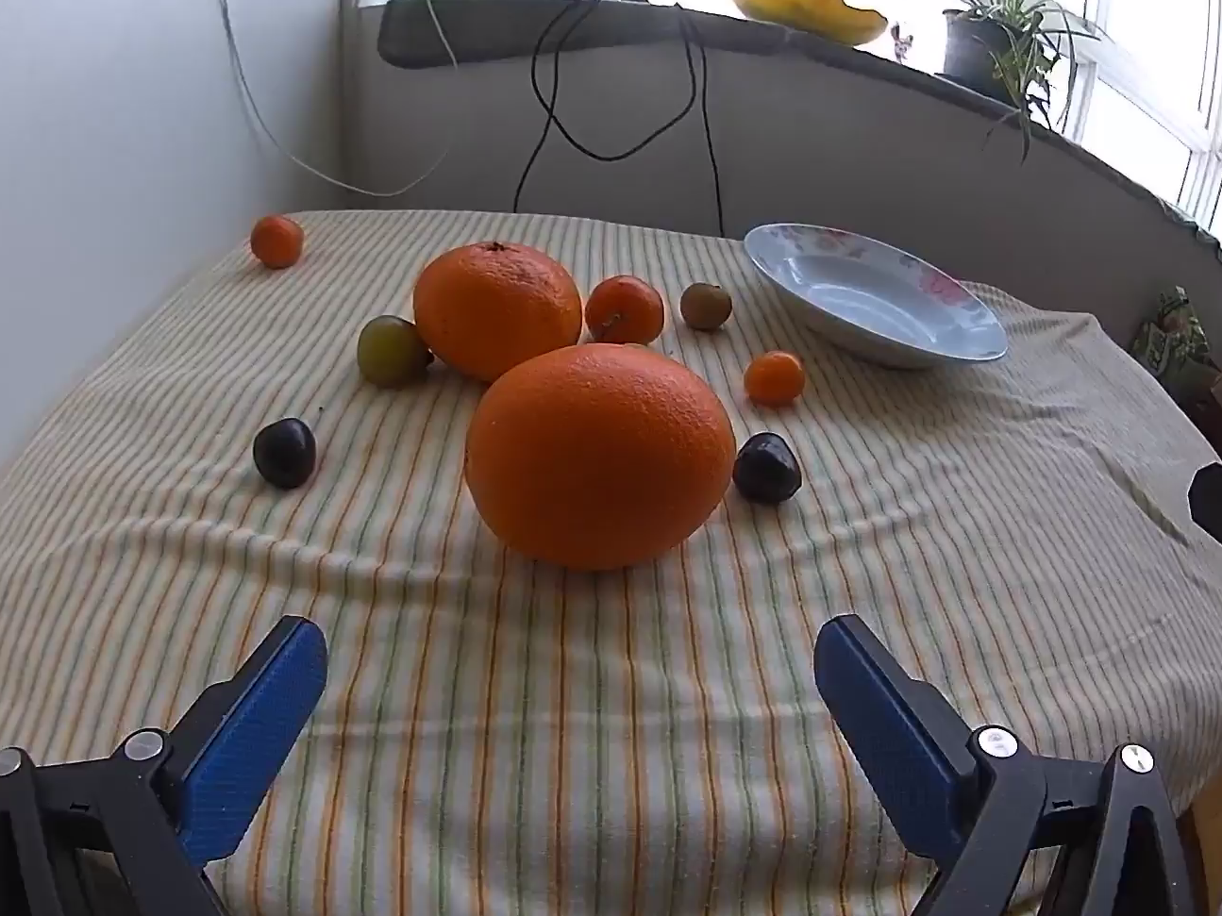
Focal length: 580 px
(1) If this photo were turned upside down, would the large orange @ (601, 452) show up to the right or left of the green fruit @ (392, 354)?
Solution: Left
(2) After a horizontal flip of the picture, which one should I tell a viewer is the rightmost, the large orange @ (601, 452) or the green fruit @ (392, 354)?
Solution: The green fruit
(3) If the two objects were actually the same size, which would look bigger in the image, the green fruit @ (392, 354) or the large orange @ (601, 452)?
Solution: The large orange
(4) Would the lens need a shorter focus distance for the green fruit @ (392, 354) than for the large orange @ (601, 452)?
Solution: No
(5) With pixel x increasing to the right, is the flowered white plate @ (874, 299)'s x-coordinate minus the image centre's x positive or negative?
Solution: Positive
